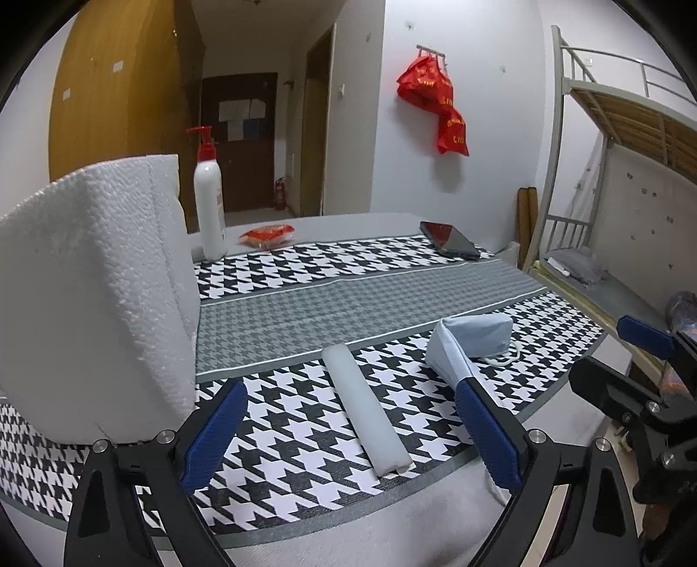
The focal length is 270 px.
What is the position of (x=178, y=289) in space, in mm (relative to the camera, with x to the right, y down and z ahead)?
(-129, -11, 172)

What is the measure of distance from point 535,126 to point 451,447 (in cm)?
252.3

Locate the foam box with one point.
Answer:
(94,301)

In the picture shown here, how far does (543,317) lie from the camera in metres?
0.283

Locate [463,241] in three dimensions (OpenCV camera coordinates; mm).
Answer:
(209, -116, 459)

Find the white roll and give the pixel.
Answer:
(365, 413)

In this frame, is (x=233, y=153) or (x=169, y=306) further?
(x=233, y=153)

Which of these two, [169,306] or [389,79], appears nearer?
[169,306]

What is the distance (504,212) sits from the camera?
180.5cm

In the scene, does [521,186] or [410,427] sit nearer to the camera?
[410,427]

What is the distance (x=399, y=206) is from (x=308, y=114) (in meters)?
1.699

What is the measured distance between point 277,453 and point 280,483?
0.020 m

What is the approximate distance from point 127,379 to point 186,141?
3.051 metres

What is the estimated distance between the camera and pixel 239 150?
9.916 ft

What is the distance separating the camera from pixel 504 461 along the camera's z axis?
6.2 centimetres

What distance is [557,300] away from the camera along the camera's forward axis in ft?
1.066

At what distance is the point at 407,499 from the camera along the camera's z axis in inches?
4.73

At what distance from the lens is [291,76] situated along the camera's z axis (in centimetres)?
252.2

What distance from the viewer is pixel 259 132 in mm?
2993
